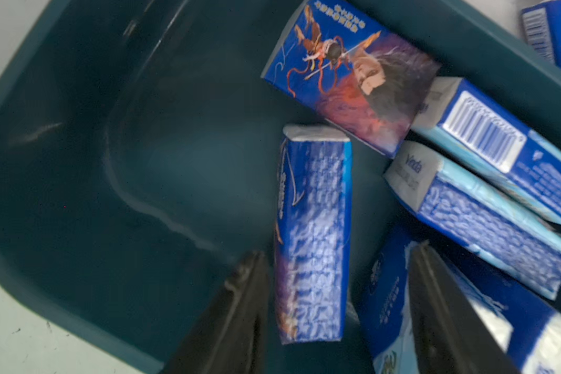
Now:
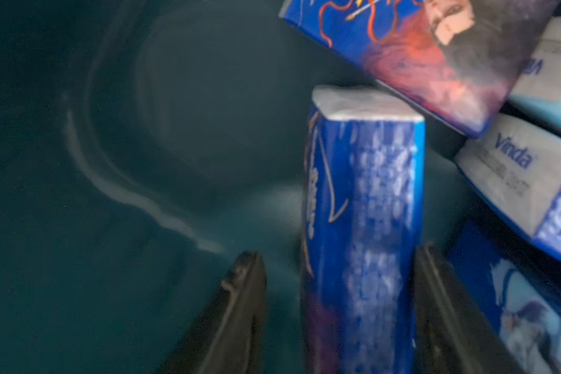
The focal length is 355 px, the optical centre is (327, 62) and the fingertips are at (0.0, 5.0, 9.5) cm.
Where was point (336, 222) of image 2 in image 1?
[297, 205]
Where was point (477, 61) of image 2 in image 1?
[388, 105]
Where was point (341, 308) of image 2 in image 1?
[299, 261]
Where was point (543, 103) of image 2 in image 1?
[424, 129]
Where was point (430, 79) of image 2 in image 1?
[359, 117]
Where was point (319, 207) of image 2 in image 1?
[286, 197]
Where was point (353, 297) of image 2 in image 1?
[306, 255]
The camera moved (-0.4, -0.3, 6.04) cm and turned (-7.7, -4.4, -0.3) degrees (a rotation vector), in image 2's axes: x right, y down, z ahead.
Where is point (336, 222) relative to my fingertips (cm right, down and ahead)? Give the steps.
Same point in image 1: (297, 205)
Lens distortion: small
With the camera's turn undone = (297, 205) rotated by (7.7, 4.4, 0.3) degrees = (324, 152)
Parallax in y = 152 − 222 = -70 px
Pixels from centre = 152 − 62 = 90 px
Depth = (focal length × move down − pixels from centre × move ahead) ÷ parallax = (355 × (-0.3) − 90 × 6.04) ÷ (-70) = (-106.5 − 543.6) ÷ (-70) = -650.1 ÷ (-70) = 9.3 cm
Right of the camera ≈ 0.2 cm
Down from the camera ≈ 3.9 cm
Offset = (right, down, depth) − fingertips = (0.2, 3.9, 9.3) − (0.0, 5.0, 9.5) = (0.2, -1.1, -0.2) cm
Between the fingers? maybe
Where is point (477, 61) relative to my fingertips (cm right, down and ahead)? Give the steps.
Same point in image 1: (388, 105)
Lens distortion: small
With the camera's turn undone = (388, 105) rotated by (7.7, 4.4, 0.3) degrees = (416, 58)
Parallax in x = 416 − 477 = -61 px
Pixels from centre = 416 − 327 = 89 px
Depth = (focal length × move right − pixels from centre × move ahead) ÷ parallax = (355 × (-0.4) − 89 × 6.04) ÷ (-61) = (-142 − 537.56) ÷ (-61) = -679.56 ÷ (-61) = 11.1 cm
Right of the camera = (x − centre x) × depth ÷ focal length = (477 − 327) × 11.1 ÷ 355 = 4.7 cm
Down from the camera = (y − centre y) × depth ÷ focal length = (61 − 62) × 11.1 ÷ 355 = 0.0 cm
Offset = (right, down, depth) − fingertips = (4.7, 0.0, 11.1) − (0.0, 5.0, 9.5) = (4.7, -5.0, 1.6) cm
Between the fingers? no
